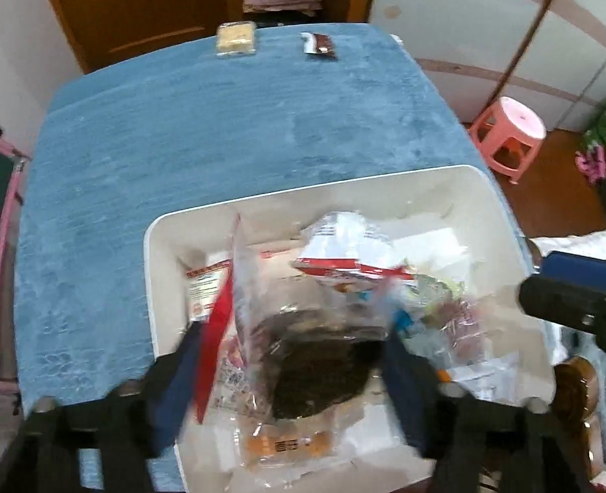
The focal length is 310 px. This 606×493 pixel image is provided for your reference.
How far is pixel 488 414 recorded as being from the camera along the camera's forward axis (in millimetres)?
73

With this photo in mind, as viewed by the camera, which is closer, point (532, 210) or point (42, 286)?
point (42, 286)

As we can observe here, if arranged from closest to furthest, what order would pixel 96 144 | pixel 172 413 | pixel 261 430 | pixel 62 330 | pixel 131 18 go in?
pixel 172 413 → pixel 261 430 → pixel 62 330 → pixel 96 144 → pixel 131 18

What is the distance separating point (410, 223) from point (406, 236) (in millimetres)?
17

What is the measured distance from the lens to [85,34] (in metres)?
0.992

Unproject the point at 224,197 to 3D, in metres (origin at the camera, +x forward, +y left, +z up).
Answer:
(0.331, 0.086, 0.054)

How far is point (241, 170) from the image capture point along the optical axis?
0.346m

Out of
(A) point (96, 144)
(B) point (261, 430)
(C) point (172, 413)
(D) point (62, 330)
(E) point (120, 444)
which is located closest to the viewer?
(E) point (120, 444)

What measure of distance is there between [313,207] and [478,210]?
0.562 ft

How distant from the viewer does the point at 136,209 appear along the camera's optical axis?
1.046 ft

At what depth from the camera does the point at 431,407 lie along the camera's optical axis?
0.081 metres

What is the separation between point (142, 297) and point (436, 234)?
1.063 ft

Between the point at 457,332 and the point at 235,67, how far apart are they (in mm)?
464

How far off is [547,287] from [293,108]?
14.53 inches

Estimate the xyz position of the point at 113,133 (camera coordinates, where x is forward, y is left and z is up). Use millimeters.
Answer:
(359, 267, 161)

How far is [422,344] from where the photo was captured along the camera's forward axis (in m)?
0.256

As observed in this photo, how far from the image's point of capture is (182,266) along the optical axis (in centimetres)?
28.1

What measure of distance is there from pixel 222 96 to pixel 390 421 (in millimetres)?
446

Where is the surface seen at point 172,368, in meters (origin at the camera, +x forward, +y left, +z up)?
(0.083, 0.039, -0.037)

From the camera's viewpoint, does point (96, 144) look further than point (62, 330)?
Yes

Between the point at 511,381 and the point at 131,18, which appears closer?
the point at 511,381

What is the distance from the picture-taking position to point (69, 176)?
1.083 feet

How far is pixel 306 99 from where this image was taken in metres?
0.397
